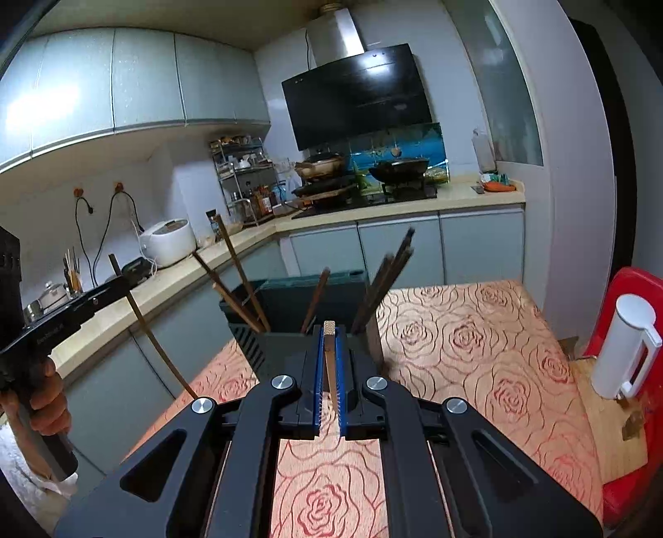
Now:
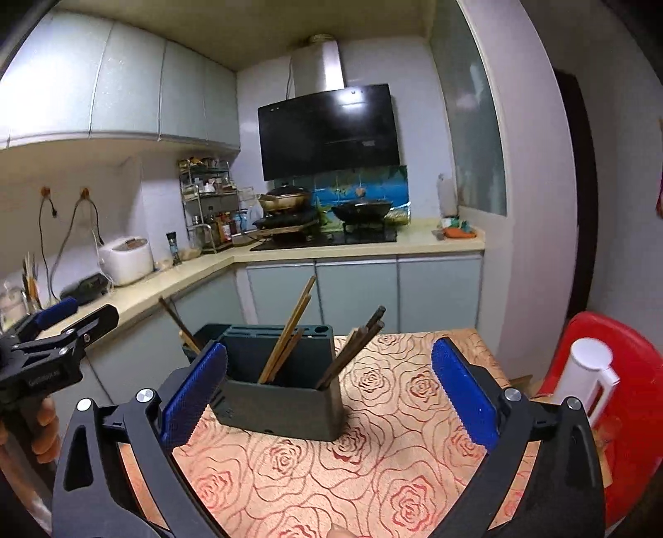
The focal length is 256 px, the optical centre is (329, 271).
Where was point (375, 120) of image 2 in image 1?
[401, 79]
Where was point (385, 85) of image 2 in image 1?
[406, 45]
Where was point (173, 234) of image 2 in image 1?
[212, 212]
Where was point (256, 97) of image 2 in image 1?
[278, 72]
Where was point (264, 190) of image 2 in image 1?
[300, 159]
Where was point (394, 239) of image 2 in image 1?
[434, 195]
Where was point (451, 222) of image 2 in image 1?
[490, 177]
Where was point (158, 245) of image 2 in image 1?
[199, 224]
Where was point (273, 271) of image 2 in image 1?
[316, 237]
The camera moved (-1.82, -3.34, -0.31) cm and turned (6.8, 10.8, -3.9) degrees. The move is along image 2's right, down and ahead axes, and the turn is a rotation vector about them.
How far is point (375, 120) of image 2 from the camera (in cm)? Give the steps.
In image 1: (401, 79)
Lens distortion: too large to triangulate
Depth ≈ 126.4 cm
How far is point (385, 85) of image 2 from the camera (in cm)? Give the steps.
In image 1: (406, 45)
Lens distortion: too large to triangulate
Depth ≈ 117.1 cm
